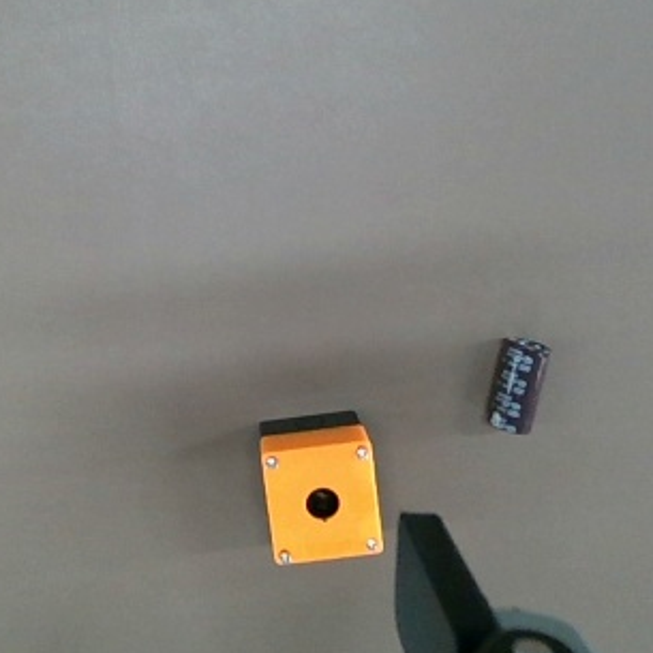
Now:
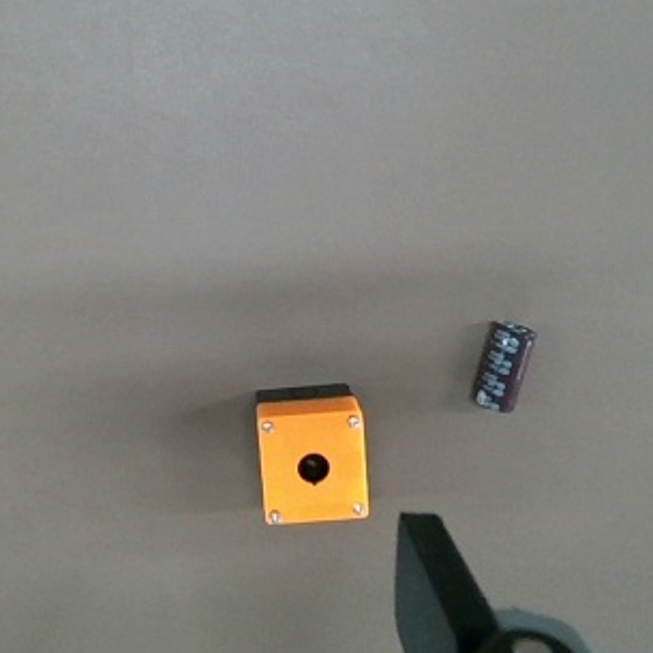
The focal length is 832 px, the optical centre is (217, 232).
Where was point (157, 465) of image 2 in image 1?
[160, 504]
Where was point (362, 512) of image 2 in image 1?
[376, 548]
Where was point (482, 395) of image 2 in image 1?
[497, 416]
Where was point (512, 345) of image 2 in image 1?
[526, 363]
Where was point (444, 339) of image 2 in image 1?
[453, 358]
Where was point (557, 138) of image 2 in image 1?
[561, 143]
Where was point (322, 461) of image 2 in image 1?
[331, 496]
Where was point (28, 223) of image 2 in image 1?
[13, 258]
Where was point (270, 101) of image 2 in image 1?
[259, 119]
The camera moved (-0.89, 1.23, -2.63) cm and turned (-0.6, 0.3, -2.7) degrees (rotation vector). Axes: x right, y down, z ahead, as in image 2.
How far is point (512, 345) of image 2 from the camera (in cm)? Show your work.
Match in image 1: (526, 363)
Lens distortion: small
Corrected for the turn = (526, 363) rotated by (0.6, -0.3, 2.7) degrees = (514, 368)
Parallax in y = 368 − 345 = 23 px
Pixels from centre = 368 − 232 = 136 px
Depth = (focal length × move down − pixels from centre × move ahead) / parallax = (832 × 1.23 − 136 × (-2.63)) / 23 = (1023.36 − (-357.68)) / 23 = 1381.04 / 23 = 60.0 cm
